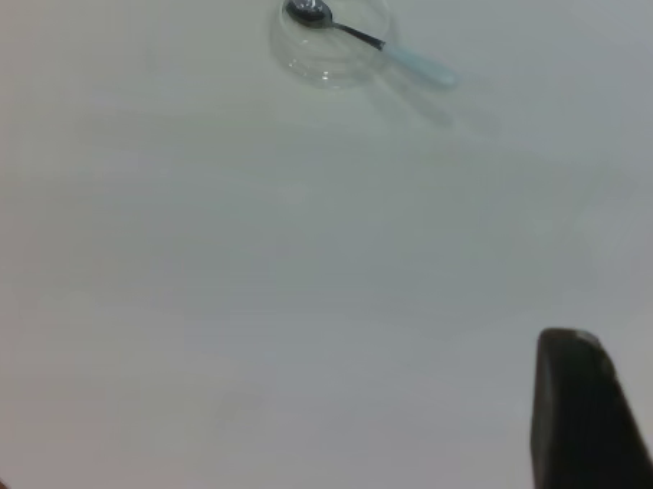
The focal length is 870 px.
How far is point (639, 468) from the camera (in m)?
0.09
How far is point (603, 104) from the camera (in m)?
0.57
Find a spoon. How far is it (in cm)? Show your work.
Location: (305, 7)
Edge pixels: (287, 0), (456, 84)
Apparent span = √((456 - 287)² + (84 - 0)²) = 189 px
Physical span ≈ 12.9 cm
Distance = focal length × physical span / apparent span = 870 × 12.9 / 189 = 59.4 cm
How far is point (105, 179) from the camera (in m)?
0.52
